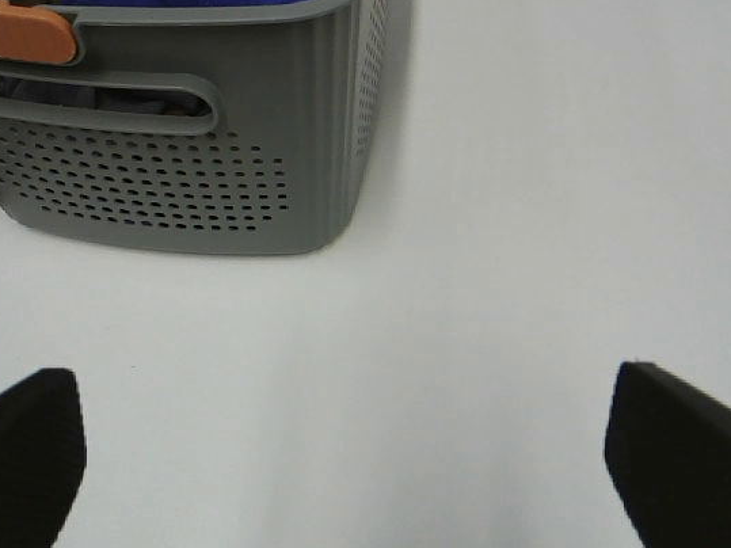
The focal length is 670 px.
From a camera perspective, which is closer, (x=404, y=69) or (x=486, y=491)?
(x=486, y=491)

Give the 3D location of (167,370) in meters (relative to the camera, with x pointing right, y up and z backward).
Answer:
(-0.113, -0.055, -0.383)

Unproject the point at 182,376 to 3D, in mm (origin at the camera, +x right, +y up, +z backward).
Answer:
(-104, -58, -382)

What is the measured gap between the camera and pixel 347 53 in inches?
11.34

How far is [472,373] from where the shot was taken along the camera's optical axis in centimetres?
38.7

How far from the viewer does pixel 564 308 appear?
16.20 inches

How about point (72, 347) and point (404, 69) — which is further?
point (404, 69)

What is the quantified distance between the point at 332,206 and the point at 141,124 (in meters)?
0.124

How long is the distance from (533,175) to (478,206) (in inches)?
1.95

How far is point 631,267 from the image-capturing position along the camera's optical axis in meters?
0.428

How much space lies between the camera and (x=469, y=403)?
1.239 ft

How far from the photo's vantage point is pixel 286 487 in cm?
35.1

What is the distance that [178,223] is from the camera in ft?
1.270

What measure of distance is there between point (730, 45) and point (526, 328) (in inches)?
12.79

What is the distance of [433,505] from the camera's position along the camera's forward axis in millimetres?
349

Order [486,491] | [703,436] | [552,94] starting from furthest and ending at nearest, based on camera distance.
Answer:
[552,94], [486,491], [703,436]

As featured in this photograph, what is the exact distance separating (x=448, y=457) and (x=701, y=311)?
182 mm

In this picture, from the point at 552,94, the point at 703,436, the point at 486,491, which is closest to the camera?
the point at 703,436

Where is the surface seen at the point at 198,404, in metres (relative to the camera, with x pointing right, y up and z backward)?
(-0.092, -0.072, -0.373)

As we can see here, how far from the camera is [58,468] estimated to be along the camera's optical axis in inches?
4.36

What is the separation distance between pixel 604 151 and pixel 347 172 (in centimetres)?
20.9

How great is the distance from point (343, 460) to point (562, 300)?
16.4 centimetres

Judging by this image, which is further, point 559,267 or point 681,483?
point 559,267
